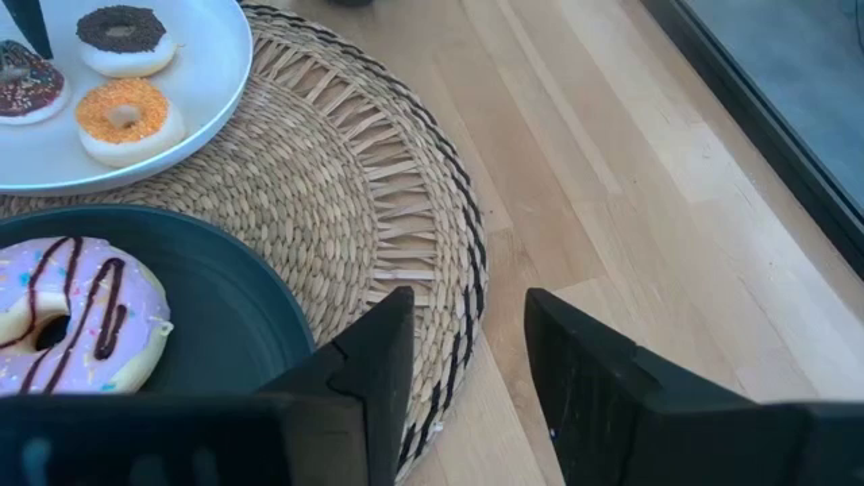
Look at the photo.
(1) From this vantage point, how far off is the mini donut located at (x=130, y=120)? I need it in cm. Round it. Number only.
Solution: 23
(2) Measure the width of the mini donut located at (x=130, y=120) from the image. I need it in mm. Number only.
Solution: 48
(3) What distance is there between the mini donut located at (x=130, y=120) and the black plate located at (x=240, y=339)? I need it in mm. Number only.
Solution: 133
